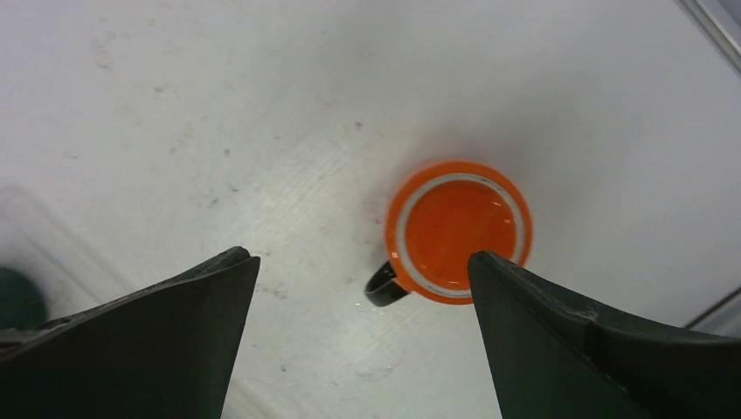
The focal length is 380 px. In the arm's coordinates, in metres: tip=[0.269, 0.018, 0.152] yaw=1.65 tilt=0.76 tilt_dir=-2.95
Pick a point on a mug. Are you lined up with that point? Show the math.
Mug: at (459, 213)
Spot straight below the gripper: (382, 209)
Offset right in the picture ≈ 0.046 m
Offset up in the picture ≈ 0.008 m
Picture right, in the arm's axes = (cos(yaw), sin(yaw)) = (cos(1.65), sin(1.65)) = (-0.079, 0.997)
Picture up, in the arm's axes = (-sin(yaw), cos(yaw)) = (-0.997, -0.079)
Move = offset right · picture right + offset up · picture up = 0.046 · (-0.079, 0.997) + 0.008 · (-0.997, -0.079) = (-0.012, 0.045) m
Target = tip + move = (0.269, 0.018) + (-0.012, 0.045) = (0.257, 0.063) m
Length of the move = √((-0.012)² + 0.045²) = 0.047 m
Lined up (within 0.02 m)? 0.047 ≥ 0.02, so no
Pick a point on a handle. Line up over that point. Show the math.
Handle: at (384, 291)
Spot straight below the gripper: (382, 209)
Offset right in the picture ≈ 0.004 m
Offset up in the picture ≈ -0.048 m
Picture right, in the arm's axes = (cos(yaw), sin(yaw)) = (cos(1.65), sin(1.65)) = (-0.079, 0.997)
Picture up, in the arm's axes = (-sin(yaw), cos(yaw)) = (-0.997, -0.079)
Move = offset right · picture right + offset up · picture up = 0.004 · (-0.079, 0.997) + (-0.048) · (-0.997, -0.079) = (0.048, 0.008) m
Target = tip + move = (0.269, 0.018) + (0.048, 0.008) = (0.317, 0.026) m
Length of the move = √(0.048² + 0.008²) = 0.049 m
Lined up before moving (within 0.02 m)? 0.049 ≥ 0.02, so no
